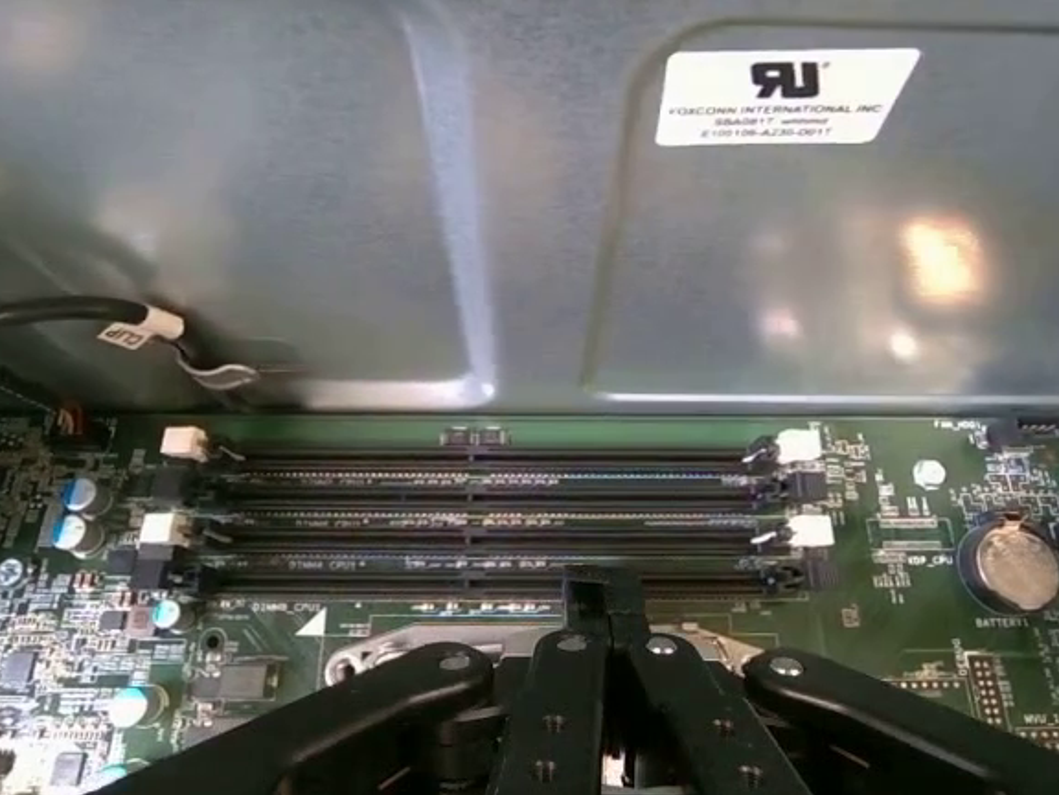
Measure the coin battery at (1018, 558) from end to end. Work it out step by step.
True size ≈ 2.3 cm
Edges: (977, 600), (1042, 535)
Size in pixels = √((1042 - 977)² + (600 - 535)²) = 92 px
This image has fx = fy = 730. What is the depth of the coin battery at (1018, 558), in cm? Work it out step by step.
Depth = focal length × true size / size in pixels = 730 × 2.3 / 92 = 18.2 cm
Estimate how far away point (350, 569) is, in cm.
17.5
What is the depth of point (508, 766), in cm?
7.9
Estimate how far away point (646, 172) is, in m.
0.10
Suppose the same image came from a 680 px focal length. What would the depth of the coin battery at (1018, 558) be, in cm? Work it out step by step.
Depth = focal length × true size / size in pixels = 680 × 2.3 / 92 = 17.0 cm
